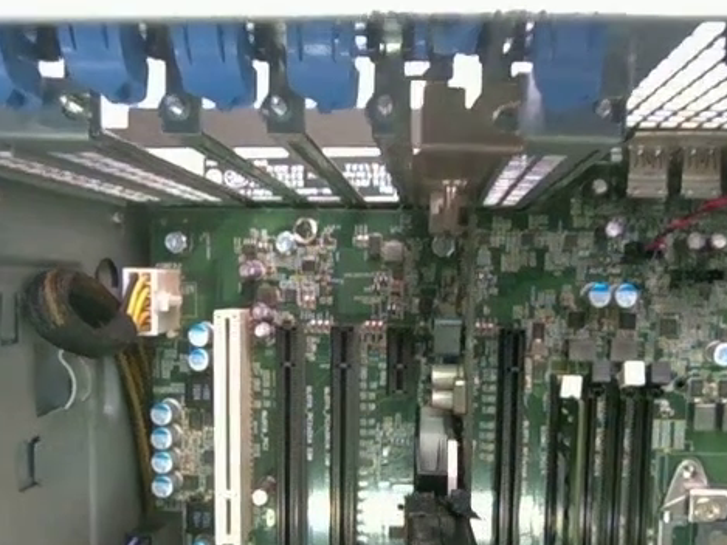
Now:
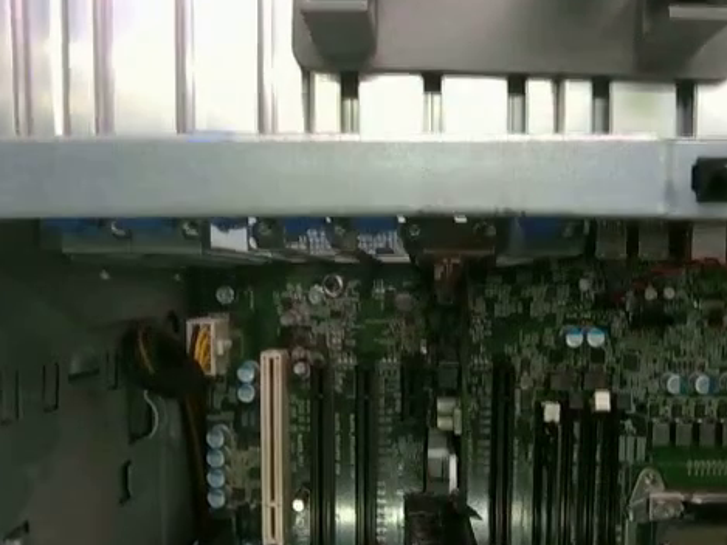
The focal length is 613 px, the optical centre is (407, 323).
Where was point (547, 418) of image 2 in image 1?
[566, 394]
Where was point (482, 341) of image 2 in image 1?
[486, 301]
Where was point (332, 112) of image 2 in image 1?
hidden
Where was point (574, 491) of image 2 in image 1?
[596, 485]
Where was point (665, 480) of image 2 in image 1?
[709, 474]
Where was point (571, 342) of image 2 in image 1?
[595, 302]
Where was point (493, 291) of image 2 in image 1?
[500, 239]
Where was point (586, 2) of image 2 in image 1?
out of view
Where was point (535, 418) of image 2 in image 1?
[550, 395]
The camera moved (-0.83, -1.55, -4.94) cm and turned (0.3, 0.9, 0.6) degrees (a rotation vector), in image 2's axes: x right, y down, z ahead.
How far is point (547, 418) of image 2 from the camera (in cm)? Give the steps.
In image 1: (566, 394)
Lens distortion: small
Without the rotation = (566, 394) rotated by (-0.3, -0.9, -0.6) degrees = (557, 395)
Disparity in y = 395 - 418 = -23 px
Pixels from centre = 395 - 323 = 72 px
Depth = (focal length * move down - pixels from centre * move ahead) / disparity = (613 * (-1.55) - 72 * (-4.94)) / (-23) = (-950.15 - (-355.68)) / (-23) = -594.47 / (-23) = 25.8 cm
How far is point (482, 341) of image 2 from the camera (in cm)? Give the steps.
In image 1: (486, 301)
Lens distortion: small
Without the rotation = (486, 301) rotated by (-0.3, -0.9, -0.6) degrees = (476, 303)
Disparity in y = 303 - 341 = -38 px
Pixels from centre = 303 - 323 = -20 px
Depth = (focal length * move down - pixels from centre * move ahead) / disparity = (613 * (-1.55) - (-20) * (-4.94)) / (-38) = (-950.15 - 98.8) / (-38) = -1048.95 / (-38) = 27.6 cm
